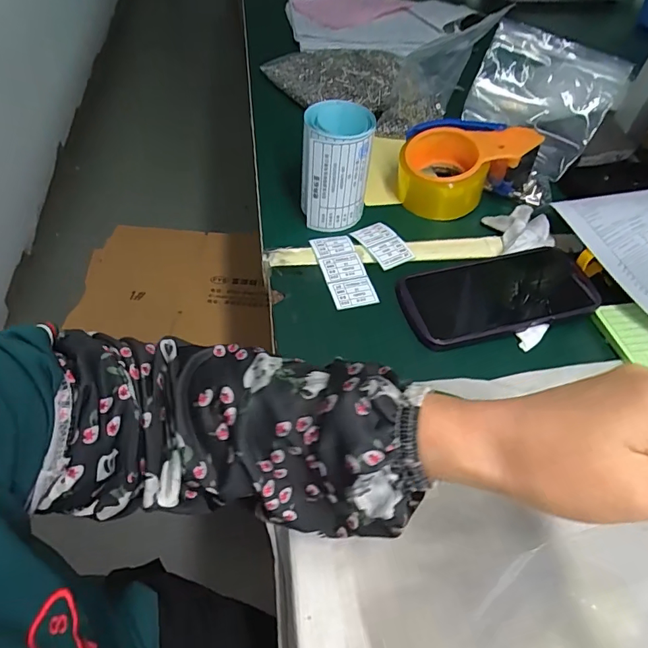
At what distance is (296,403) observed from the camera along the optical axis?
9.13 inches

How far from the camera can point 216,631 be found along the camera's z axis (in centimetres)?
39.4

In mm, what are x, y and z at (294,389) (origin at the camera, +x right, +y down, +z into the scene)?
(-15, 33, 234)

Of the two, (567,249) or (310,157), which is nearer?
(310,157)

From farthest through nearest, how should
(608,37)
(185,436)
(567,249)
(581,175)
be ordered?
1. (608,37)
2. (581,175)
3. (567,249)
4. (185,436)

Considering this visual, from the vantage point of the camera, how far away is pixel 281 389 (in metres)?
0.236

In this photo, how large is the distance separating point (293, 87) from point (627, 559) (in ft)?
2.155

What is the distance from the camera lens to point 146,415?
23.7 cm

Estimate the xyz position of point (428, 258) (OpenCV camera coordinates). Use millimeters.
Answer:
(105, -67, 468)

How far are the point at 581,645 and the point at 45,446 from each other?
308 mm

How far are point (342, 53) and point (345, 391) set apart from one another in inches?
26.62

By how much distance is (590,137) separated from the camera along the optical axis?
520 mm

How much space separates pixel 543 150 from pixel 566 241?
0.418ft

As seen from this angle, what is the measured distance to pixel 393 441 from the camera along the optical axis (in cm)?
20.8

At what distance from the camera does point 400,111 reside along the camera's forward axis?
595 mm

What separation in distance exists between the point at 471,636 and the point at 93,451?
0.758ft

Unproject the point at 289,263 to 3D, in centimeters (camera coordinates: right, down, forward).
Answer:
(-3.3, -5.9, 44.7)

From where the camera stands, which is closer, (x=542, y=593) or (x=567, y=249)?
(x=542, y=593)

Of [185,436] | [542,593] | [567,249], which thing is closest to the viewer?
[185,436]

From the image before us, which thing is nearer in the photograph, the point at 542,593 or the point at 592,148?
the point at 542,593

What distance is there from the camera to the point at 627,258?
15.94 inches

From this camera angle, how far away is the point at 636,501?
166 millimetres

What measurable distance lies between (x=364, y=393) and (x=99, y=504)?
0.156m
